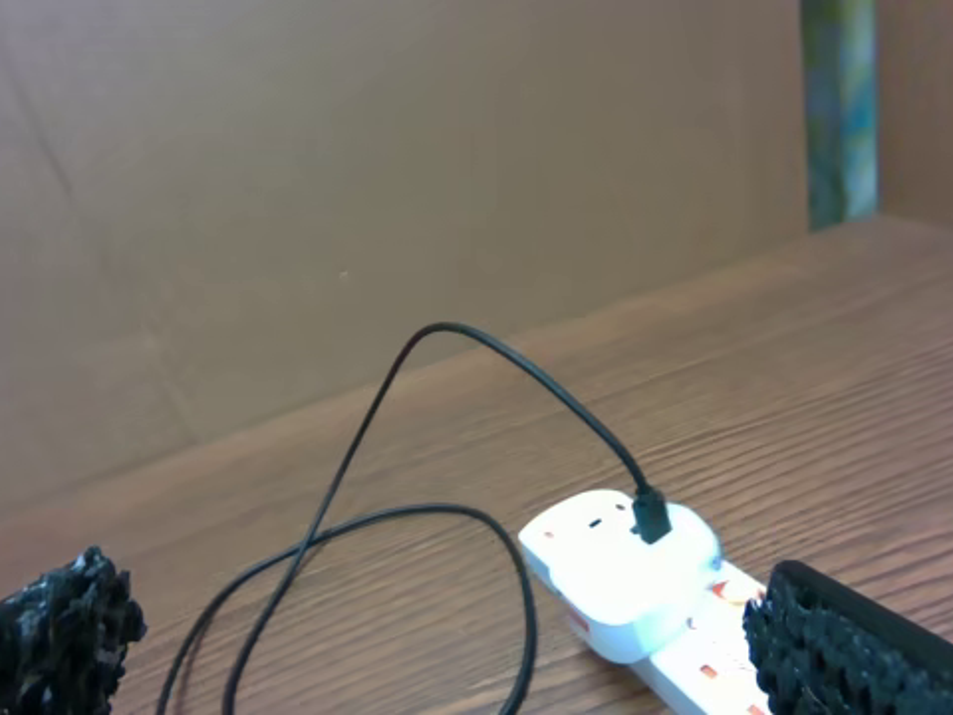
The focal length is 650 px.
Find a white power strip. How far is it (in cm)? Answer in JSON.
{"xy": [654, 596], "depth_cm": 25.2}
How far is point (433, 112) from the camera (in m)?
0.56
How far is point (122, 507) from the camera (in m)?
0.55
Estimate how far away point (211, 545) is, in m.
0.46
